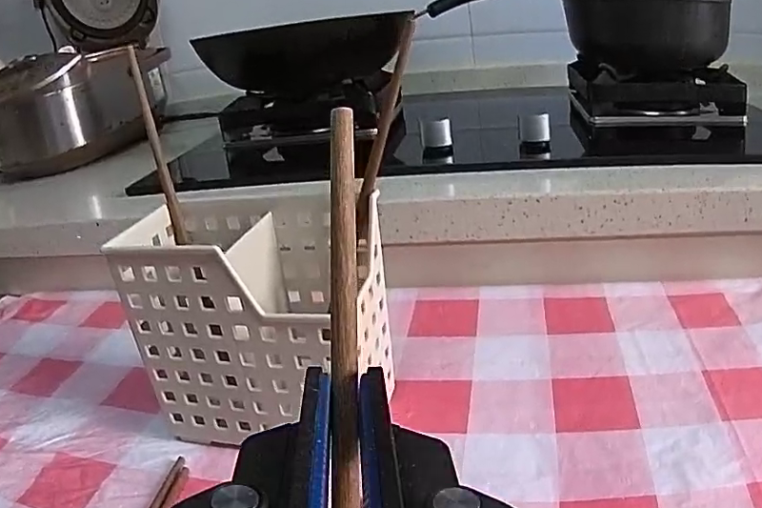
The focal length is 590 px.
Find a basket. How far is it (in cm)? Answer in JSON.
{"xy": [230, 313], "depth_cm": 31.5}
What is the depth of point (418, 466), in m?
0.090
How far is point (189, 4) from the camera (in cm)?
106.4
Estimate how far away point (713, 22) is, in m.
0.550
